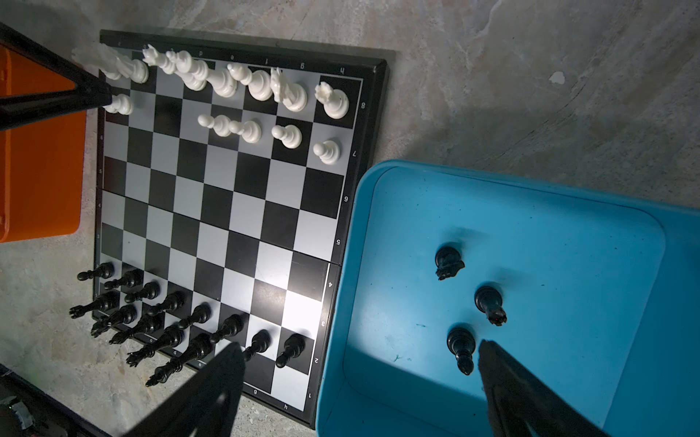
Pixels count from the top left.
[request] To nudge the white pawn @ <288, 134> with the gripper, which way should the gripper head, left or right, from the camera's view?
[reply] left
[request] Drag the board @ <222, 214> horizontally toward the nearest side edge of the frame. Which of its sides is at the front, right or left?
[reply] left
